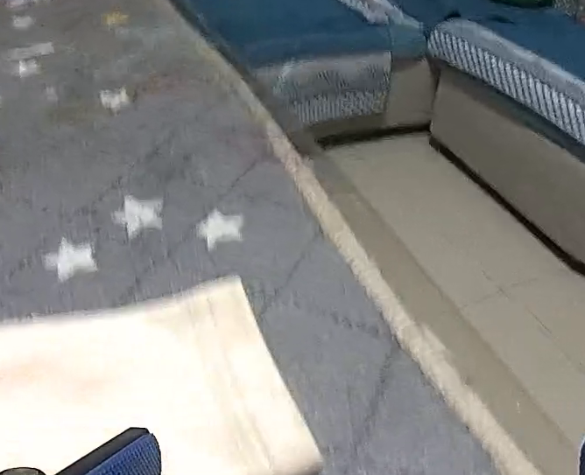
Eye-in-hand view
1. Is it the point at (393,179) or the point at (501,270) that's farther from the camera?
the point at (393,179)
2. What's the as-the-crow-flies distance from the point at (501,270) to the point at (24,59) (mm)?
about 1133 millimeters
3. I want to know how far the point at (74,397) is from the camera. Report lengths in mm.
about 189 millimeters
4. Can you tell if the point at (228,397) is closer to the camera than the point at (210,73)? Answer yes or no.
yes
